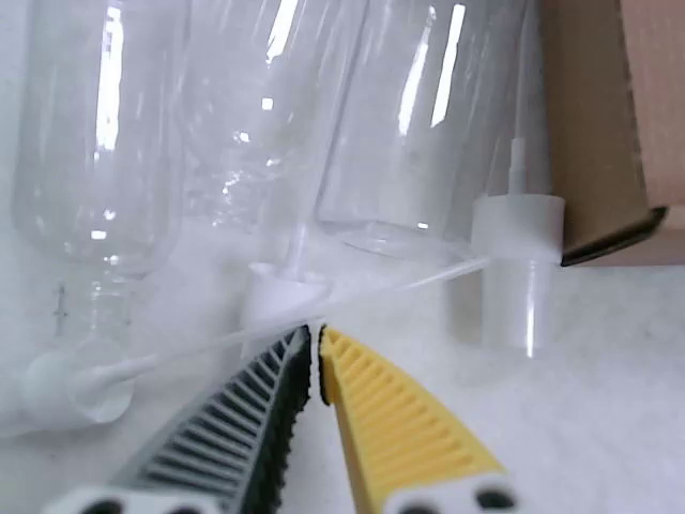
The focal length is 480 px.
Range to the spot at pixel (219, 77)? No need to be exact. Answer in a sentence.
In camera coordinates, the spot at pixel (219, 77) has a depth of 16 centimetres.
What depth does the camera see the spot at pixel (557, 130) at? No need to be exact. Answer in a sentence.
The spot at pixel (557, 130) sits 14 centimetres from the camera.
From the camera's point of view, which is nearer: the spot at pixel (47, 280) or the spot at pixel (582, 87)? Answer in a sentence.
Of the spot at pixel (47, 280) and the spot at pixel (582, 87), the lower depth value goes to the spot at pixel (582, 87).
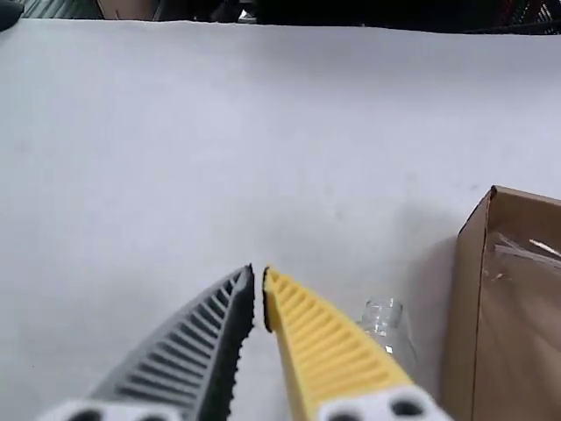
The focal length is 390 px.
Range to the spot at pixel (118, 298)? No need to be exact. Answer in a sentence.
In camera coordinates, the spot at pixel (118, 298) has a depth of 23 centimetres.
What depth does the camera see the spot at pixel (98, 255) at? No need to be exact. Answer in a sentence.
The spot at pixel (98, 255) sits 24 centimetres from the camera.
From the camera's point of view, which is nearer: the spot at pixel (463, 54) or the spot at pixel (514, 371)? Answer in a sentence.
Of the spot at pixel (463, 54) and the spot at pixel (514, 371), the lower depth value goes to the spot at pixel (514, 371).
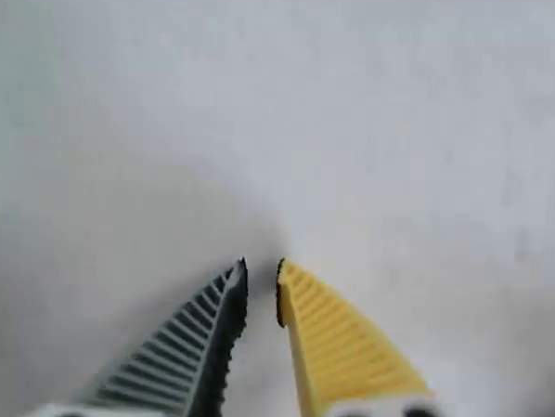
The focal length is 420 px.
Range to the spot at pixel (360, 188)? No need to be exact. Answer in a sentence.
In camera coordinates, the spot at pixel (360, 188) has a depth of 14 centimetres.
What depth does the camera see the spot at pixel (416, 95) at? No need to be exact. Answer in a sentence.
The spot at pixel (416, 95) sits 13 centimetres from the camera.
